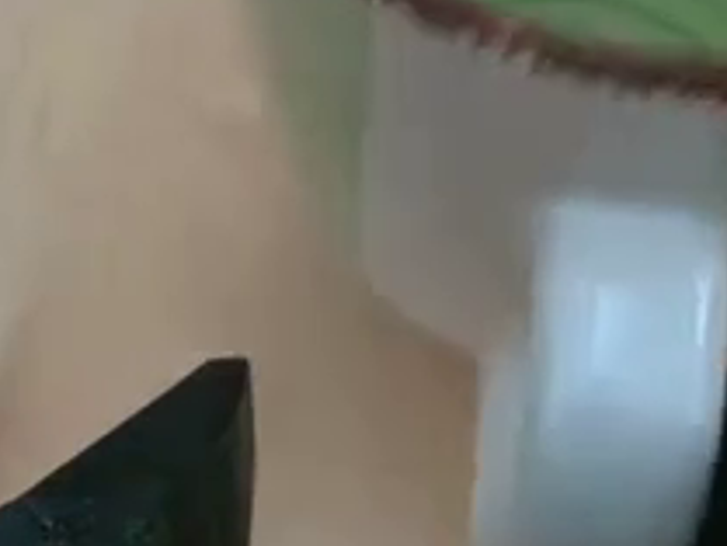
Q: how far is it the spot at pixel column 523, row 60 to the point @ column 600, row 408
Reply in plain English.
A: The real-world distance between the spot at pixel column 523, row 60 and the point @ column 600, row 408 is approximately 2.6 centimetres.
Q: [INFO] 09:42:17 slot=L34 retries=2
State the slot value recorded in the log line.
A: L34
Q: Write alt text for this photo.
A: A blurry close-up of a shiny white object with a brown-rimmed green top, beside a dark pointed tip on a beige surface.
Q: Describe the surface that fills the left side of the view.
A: A blurry, plain beige surface
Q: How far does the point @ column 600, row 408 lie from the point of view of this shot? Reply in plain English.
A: In this image, the depth of the point @ column 600, row 408 is roughly 8.2 centimetres.
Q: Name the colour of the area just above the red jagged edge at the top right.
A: It's green, but the jagged edge is brown
